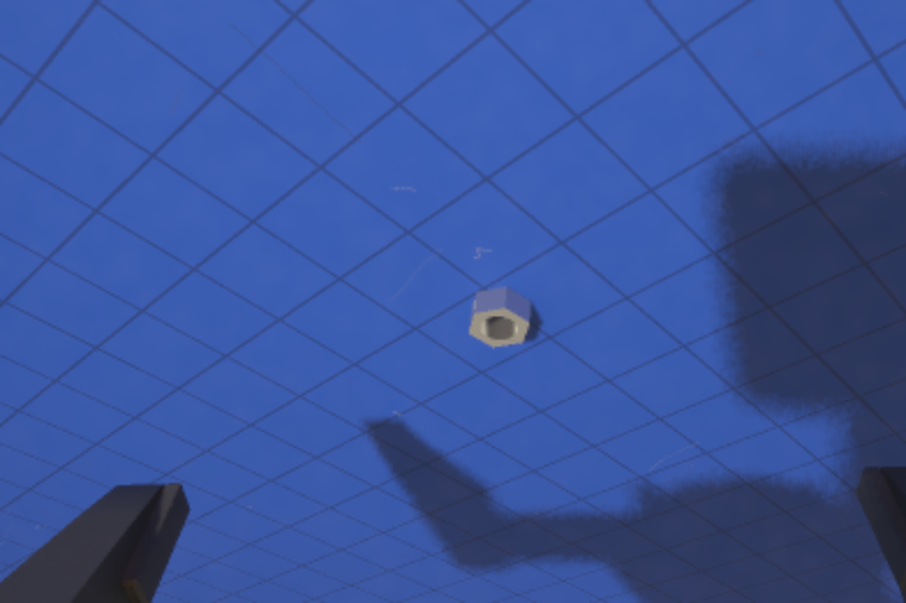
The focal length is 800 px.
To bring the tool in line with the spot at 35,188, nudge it left.
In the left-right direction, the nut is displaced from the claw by 4 mm left.
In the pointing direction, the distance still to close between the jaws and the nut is 40 mm.
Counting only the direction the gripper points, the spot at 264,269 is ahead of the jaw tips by 42 mm.
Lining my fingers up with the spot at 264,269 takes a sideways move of 44 mm left.
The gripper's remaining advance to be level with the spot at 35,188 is 40 mm.
